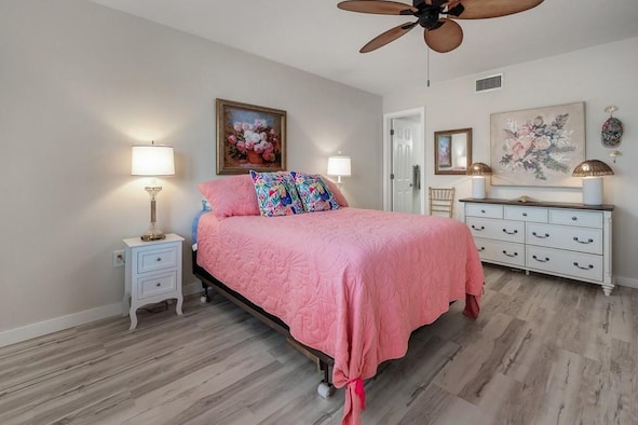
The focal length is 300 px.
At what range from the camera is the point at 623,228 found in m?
3.10

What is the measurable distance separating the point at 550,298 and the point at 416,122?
3.68 meters

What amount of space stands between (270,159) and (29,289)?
2.31m

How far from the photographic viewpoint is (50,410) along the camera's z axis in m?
1.42

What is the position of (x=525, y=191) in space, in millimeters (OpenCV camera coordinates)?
(2481, -253, 3678)

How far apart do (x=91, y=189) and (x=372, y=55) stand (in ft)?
9.84

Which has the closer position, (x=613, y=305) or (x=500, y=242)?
(x=613, y=305)

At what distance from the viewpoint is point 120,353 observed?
1.90 metres

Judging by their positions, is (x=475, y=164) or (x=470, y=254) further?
(x=475, y=164)

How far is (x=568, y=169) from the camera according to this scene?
11.0 feet

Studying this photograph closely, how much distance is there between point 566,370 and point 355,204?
3119mm

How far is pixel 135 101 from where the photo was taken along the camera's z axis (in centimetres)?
247

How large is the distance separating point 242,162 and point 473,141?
9.95ft

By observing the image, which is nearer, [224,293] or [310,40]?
[224,293]

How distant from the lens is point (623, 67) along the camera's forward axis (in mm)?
3029

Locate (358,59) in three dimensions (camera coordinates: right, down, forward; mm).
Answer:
(448, -1731, 3421)

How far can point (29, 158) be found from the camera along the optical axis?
2.03 metres

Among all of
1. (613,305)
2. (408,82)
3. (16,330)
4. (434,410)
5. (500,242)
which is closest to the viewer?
(434,410)

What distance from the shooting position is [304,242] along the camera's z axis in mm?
1629

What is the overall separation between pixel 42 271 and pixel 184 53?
6.94 ft

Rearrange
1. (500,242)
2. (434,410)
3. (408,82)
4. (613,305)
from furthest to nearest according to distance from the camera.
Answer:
(408,82) > (500,242) > (613,305) > (434,410)

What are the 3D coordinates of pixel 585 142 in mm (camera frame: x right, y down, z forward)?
(2812, -735, 3242)

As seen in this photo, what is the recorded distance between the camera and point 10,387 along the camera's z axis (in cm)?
157
